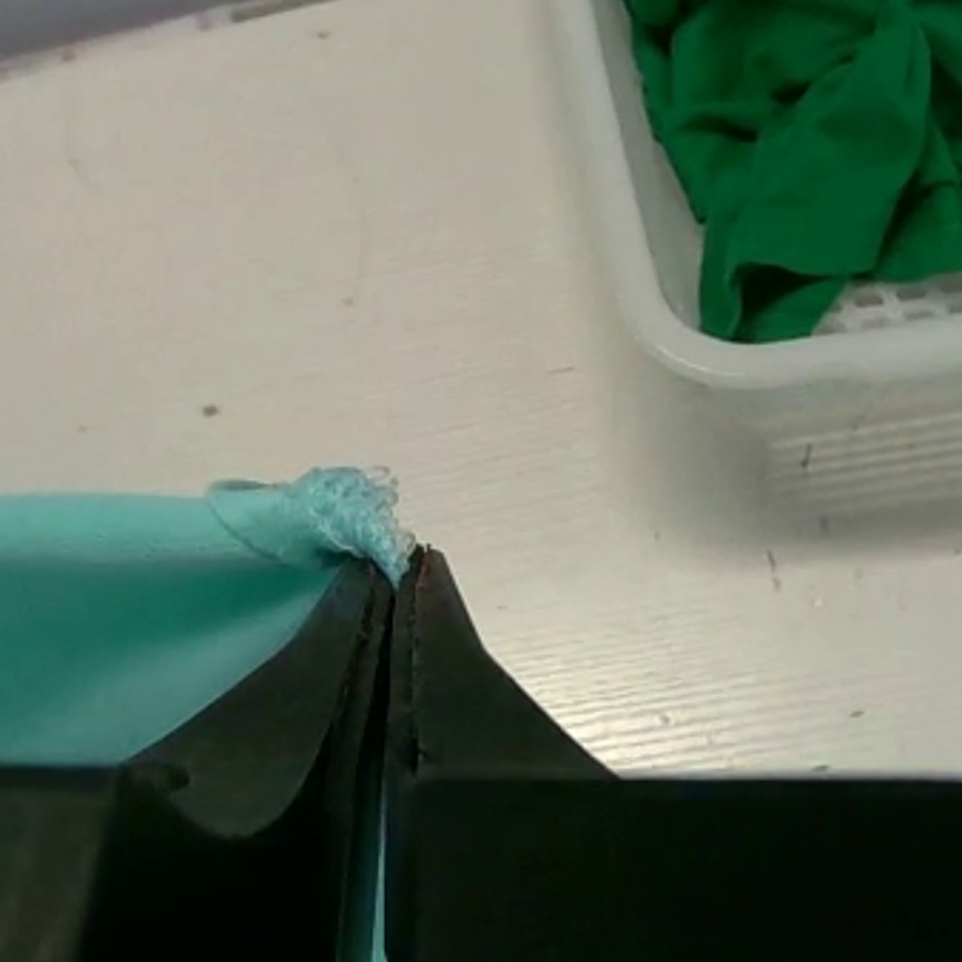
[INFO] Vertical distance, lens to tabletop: 381 millimeters
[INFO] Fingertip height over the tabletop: 243 millimeters
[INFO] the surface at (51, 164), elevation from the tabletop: 0 millimeters
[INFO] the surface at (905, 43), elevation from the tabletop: 69 millimeters
